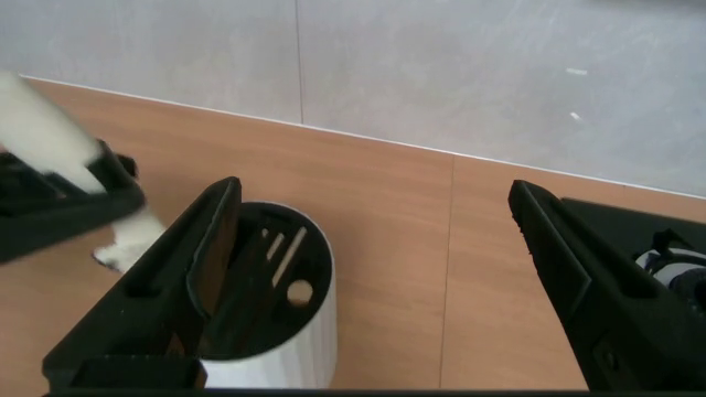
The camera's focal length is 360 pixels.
### Is the holder at (276, 302) at a shallower depth than the point at (448, 133)? Write 1 for yes and 0 for no.
1

### Is the point at (388, 281) at a shallower depth than the point at (83, 111)? Write 1 for yes and 0 for no.
1

### Is the point at (618, 86) at a shallower depth than the point at (519, 329)? Write 1 for yes and 0 for no.
0

### Give me the range from the camera to the point at (25, 44).
Its depth is about 71.4 cm.

